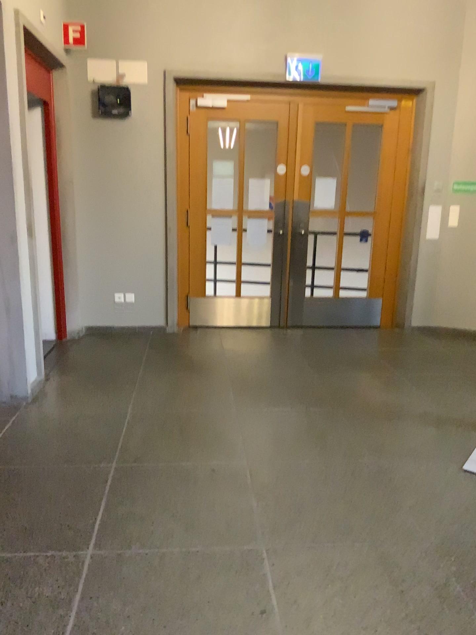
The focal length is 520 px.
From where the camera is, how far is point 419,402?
366cm

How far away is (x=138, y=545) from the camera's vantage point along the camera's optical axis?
211 centimetres

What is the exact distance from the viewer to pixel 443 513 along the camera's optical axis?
7.82ft

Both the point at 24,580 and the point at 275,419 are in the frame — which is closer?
the point at 24,580

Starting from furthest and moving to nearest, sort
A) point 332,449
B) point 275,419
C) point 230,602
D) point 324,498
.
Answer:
point 275,419, point 332,449, point 324,498, point 230,602

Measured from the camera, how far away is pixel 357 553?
2107 mm

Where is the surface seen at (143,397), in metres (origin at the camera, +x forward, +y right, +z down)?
(3.58, -0.64, 0.59)

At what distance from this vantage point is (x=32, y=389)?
11.7 ft

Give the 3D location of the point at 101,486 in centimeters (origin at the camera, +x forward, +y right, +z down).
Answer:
(251, -65, 84)

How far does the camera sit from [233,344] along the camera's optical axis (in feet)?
16.1

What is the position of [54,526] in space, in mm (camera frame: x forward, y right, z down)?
(2211, -769, 907)

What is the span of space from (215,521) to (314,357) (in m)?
2.47

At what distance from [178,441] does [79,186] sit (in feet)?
9.35

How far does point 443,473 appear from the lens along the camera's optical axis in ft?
8.91

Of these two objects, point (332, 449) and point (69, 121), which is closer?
point (332, 449)

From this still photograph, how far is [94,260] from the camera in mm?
4934

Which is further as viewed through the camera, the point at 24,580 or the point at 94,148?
the point at 94,148

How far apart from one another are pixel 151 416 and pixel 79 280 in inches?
83.2

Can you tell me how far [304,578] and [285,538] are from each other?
246 millimetres

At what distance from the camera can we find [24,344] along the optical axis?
3408 millimetres

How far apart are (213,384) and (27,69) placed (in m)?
2.90

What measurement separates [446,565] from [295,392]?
1790 millimetres

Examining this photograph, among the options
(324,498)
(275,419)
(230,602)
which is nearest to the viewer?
(230,602)
